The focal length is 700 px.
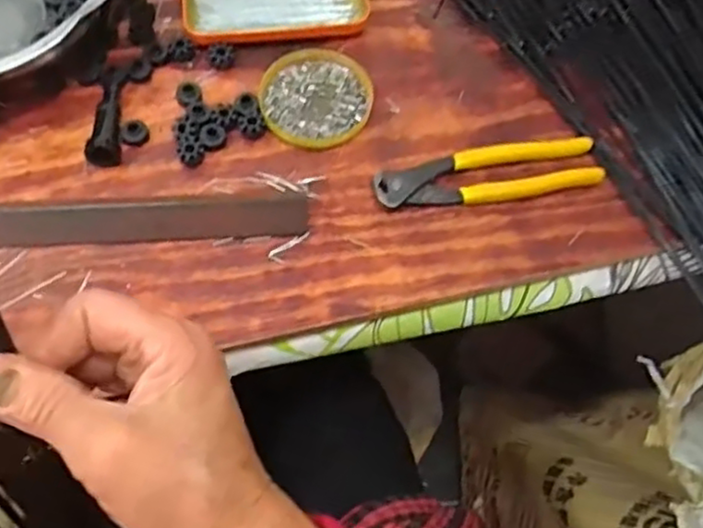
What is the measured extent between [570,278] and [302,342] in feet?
0.652

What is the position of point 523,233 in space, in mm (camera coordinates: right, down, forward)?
(122, -22, 495)

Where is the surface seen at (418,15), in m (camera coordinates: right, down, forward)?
(0.056, -0.207, 0.578)

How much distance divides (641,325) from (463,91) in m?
0.720

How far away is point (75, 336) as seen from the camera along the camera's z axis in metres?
0.267

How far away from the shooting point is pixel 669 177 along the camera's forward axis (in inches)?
20.50

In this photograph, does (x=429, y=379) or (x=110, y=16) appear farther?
(x=429, y=379)

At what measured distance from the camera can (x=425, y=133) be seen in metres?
0.527

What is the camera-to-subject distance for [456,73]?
0.555 meters

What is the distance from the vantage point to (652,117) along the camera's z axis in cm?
52.6

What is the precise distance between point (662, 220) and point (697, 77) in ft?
0.375

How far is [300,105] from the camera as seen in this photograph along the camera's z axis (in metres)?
0.529

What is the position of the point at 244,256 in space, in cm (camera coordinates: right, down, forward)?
(-7.3, -0.5, 47.5)

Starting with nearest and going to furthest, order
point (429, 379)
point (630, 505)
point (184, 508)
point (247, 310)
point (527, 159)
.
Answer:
point (184, 508)
point (247, 310)
point (527, 159)
point (630, 505)
point (429, 379)

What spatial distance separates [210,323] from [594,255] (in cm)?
27.1

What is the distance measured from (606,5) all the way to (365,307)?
313 mm

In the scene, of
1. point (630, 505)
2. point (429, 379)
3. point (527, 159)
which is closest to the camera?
point (527, 159)

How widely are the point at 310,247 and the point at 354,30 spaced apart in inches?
7.66

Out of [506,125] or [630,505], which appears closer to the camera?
[506,125]

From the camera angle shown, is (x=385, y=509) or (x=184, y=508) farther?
(x=385, y=509)

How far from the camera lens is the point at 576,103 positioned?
54.7 centimetres

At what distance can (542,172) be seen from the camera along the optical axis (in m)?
0.516

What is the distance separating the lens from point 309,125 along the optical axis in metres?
0.522
